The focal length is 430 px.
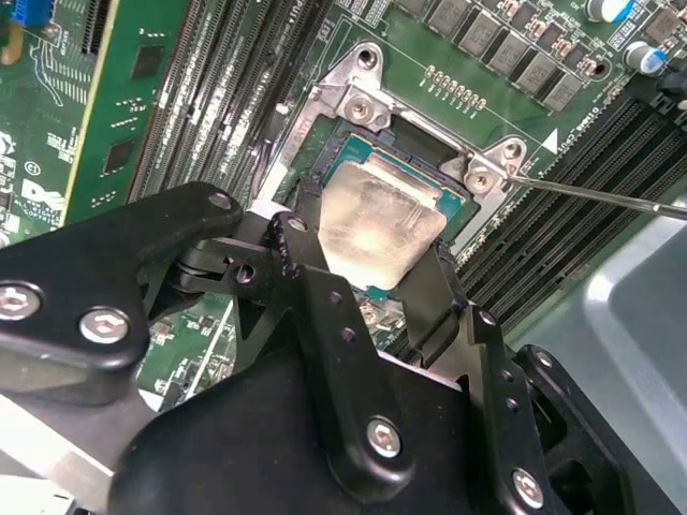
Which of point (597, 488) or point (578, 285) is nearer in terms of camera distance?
point (597, 488)

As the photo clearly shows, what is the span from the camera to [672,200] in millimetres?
148

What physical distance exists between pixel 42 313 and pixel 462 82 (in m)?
0.120

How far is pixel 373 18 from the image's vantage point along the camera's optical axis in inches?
4.64

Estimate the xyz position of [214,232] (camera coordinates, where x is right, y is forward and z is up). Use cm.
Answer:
(-2.9, 9.8, 0.5)

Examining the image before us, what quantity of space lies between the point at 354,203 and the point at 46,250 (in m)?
0.091

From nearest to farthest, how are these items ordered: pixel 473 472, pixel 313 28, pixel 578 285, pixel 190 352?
pixel 473 472 → pixel 313 28 → pixel 578 285 → pixel 190 352

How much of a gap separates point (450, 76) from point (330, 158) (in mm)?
44

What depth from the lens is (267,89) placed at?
0.422 feet

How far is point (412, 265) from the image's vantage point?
0.153 m

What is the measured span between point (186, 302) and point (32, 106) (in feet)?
0.305

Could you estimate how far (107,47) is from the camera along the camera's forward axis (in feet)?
0.305

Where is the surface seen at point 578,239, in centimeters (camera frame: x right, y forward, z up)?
(8.8, 15.7, 0.6)

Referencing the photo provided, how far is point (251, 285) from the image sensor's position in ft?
0.346

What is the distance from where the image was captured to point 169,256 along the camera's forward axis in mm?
85

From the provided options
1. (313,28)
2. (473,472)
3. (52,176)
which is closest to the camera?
(473,472)

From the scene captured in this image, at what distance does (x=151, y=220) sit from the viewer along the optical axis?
86mm

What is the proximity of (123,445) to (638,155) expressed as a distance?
16.1cm

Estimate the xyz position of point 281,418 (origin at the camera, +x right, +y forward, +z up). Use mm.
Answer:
(-9, 64, -25)

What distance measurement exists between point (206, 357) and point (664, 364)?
17.9 cm

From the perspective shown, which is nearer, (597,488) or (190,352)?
(597,488)

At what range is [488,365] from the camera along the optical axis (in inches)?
3.73

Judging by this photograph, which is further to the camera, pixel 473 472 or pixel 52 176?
pixel 52 176
